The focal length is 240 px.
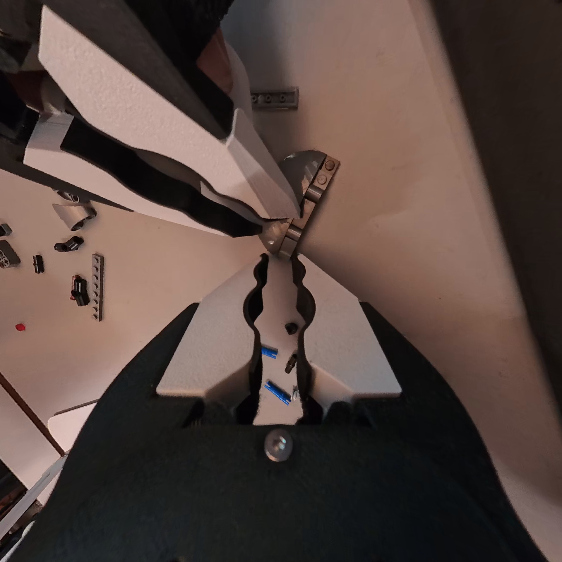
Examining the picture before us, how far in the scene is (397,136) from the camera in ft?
0.398

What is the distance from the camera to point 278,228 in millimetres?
146

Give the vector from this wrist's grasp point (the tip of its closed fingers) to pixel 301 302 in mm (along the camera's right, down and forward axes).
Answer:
(10, 26, -43)

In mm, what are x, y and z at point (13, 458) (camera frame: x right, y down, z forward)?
(-406, 269, 358)

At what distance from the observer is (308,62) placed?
120 millimetres

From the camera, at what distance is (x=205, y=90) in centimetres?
6.2

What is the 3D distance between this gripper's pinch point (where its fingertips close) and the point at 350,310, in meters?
0.072

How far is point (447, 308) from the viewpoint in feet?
0.464

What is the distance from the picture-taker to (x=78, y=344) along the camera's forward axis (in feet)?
0.771

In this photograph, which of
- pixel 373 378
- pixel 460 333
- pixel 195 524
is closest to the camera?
pixel 195 524

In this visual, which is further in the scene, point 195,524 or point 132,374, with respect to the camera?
point 132,374

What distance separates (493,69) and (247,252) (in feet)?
0.469

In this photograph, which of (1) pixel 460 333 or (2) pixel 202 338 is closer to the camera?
(2) pixel 202 338

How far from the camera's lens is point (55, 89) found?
0.080 m

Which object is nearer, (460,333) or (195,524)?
(195,524)

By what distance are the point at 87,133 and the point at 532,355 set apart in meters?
0.243

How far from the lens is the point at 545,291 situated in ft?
0.382

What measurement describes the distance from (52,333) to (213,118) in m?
0.293

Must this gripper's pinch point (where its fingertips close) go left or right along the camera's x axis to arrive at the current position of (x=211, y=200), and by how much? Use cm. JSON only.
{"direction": "left", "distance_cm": 3.8}

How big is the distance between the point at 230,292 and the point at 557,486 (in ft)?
0.834

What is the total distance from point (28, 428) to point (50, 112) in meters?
0.432

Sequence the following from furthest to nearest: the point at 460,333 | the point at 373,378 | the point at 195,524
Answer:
1. the point at 460,333
2. the point at 373,378
3. the point at 195,524

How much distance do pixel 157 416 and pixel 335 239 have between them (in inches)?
4.83

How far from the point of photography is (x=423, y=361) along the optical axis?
2.80 inches

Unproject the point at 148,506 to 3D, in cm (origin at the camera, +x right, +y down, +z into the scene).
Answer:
(-2.3, 3.9, 4.1)

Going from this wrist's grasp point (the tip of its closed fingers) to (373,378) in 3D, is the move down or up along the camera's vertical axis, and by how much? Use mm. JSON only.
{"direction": "down", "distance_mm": 43}

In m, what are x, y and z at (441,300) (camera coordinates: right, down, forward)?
(0.096, 0.011, 0.141)
